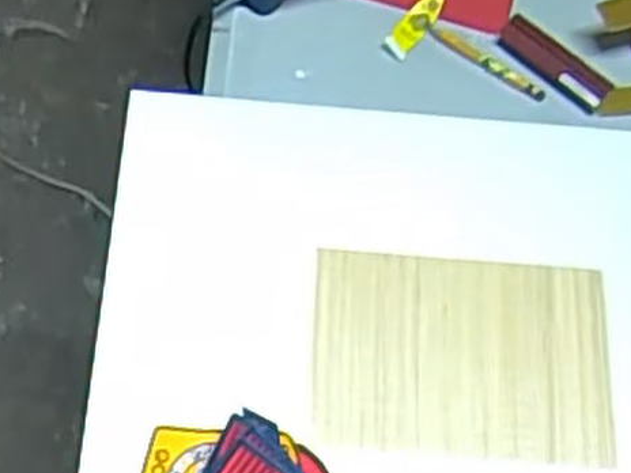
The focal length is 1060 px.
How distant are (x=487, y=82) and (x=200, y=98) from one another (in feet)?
0.714

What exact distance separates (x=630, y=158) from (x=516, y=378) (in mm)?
194

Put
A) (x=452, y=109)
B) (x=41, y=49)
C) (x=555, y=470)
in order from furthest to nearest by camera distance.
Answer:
(x=41, y=49) → (x=452, y=109) → (x=555, y=470)

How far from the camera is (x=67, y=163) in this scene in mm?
1545

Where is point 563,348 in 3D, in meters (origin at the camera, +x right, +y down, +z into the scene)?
(0.164, 0.075, 0.707)

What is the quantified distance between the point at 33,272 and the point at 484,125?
843 millimetres

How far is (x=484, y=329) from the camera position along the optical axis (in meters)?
0.708

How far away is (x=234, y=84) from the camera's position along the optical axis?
795 mm

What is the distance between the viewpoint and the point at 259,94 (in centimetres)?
79.3

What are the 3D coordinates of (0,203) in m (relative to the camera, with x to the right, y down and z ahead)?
(-0.447, -0.047, 1.487)

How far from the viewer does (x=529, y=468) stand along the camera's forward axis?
26.48 inches

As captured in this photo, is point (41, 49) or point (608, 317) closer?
point (608, 317)

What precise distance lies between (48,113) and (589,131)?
102.8 centimetres

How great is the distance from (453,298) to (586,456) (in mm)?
133

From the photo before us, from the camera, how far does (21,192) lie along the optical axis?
149.2 cm

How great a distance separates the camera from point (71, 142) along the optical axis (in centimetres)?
155.7

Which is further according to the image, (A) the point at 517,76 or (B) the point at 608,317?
(A) the point at 517,76

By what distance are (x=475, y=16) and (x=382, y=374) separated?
309 millimetres

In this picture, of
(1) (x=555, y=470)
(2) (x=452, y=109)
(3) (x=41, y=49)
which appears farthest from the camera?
(3) (x=41, y=49)

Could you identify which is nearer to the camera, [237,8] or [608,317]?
[608,317]

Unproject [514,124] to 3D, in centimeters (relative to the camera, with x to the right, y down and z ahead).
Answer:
(14.7, -8.3, 79.0)

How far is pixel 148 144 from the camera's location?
0.740 metres

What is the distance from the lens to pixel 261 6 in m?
0.807
